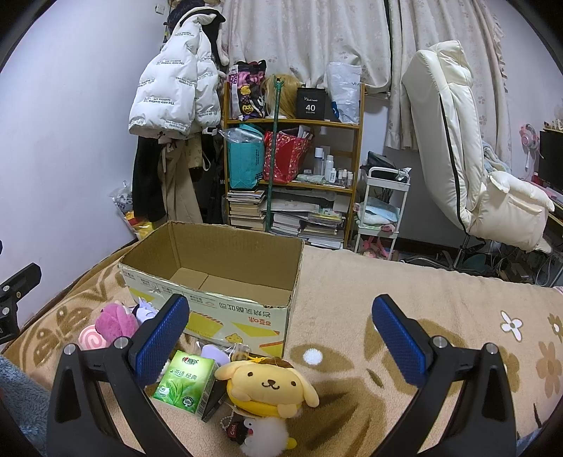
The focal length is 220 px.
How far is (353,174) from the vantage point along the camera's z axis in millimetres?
993

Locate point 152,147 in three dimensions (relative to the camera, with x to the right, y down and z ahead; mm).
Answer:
(-639, -431, 890)

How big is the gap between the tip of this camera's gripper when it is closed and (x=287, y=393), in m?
0.135

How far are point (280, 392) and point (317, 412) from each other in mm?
67

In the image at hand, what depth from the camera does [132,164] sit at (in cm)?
103.1

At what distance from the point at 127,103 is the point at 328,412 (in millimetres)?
1524

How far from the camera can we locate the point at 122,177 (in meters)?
0.991

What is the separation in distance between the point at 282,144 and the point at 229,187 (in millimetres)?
366

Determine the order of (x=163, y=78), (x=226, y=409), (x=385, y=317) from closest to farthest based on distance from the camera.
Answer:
(x=385, y=317)
(x=226, y=409)
(x=163, y=78)

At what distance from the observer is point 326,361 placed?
0.841 feet

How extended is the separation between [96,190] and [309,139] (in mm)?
1183

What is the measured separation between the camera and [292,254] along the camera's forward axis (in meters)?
0.338

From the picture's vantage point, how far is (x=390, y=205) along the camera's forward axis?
1.014 meters

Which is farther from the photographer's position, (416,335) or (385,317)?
(385,317)

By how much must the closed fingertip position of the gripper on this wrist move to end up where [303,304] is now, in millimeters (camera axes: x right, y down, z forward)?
(38, 85, 228)

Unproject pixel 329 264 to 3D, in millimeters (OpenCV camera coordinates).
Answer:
(108, 68, 468)

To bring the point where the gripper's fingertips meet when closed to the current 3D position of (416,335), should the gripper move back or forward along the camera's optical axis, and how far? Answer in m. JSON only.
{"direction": "back", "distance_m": 0.063}

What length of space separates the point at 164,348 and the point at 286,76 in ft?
3.863

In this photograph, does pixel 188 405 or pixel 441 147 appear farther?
pixel 441 147

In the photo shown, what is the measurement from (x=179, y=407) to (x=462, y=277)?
0.626m

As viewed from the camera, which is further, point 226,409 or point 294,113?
point 294,113

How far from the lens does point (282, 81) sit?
87.6 centimetres

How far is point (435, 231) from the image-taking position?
3.962ft

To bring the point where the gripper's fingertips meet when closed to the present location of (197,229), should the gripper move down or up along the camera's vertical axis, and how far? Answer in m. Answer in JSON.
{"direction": "up", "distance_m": 0.044}

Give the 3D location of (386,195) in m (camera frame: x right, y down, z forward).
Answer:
(0.557, -0.203, 1.042)

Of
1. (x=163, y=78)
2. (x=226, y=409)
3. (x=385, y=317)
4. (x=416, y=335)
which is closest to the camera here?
(x=416, y=335)

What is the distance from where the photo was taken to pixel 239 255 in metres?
0.361
